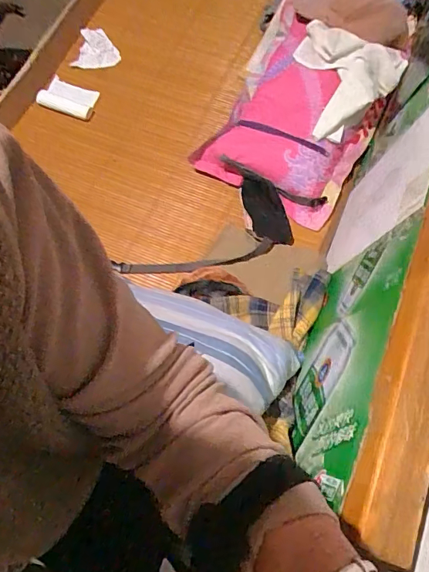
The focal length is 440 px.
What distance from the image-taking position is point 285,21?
1088mm

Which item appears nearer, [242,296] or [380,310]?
[380,310]

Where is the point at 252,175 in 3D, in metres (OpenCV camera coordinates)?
(0.086, -0.250, 0.983)

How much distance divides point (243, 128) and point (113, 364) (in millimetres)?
852

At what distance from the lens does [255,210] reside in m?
0.989

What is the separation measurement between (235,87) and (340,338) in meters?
0.745

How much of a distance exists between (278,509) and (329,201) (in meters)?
0.824

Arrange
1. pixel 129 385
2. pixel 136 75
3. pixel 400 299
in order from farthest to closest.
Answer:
pixel 136 75, pixel 400 299, pixel 129 385

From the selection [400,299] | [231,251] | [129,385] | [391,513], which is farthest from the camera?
[231,251]

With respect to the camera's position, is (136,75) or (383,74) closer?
(383,74)

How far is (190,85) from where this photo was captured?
3.731 ft

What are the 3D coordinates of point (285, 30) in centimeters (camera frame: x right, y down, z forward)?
(17.8, -64.3, 109.7)

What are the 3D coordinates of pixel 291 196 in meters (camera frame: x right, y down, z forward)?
(0.170, -0.200, 0.968)

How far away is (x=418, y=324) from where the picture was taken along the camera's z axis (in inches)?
18.32

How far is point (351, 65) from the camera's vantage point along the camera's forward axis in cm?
96.5

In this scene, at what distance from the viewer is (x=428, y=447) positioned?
0.419m

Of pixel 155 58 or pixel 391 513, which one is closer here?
pixel 391 513

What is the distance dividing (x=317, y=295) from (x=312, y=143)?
359 mm

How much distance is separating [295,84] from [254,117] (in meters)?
0.116

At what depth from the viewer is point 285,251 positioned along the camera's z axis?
2.966ft

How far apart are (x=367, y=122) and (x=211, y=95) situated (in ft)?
1.264

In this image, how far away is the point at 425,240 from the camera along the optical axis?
54.2 cm

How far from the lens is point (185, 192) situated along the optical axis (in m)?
1.013
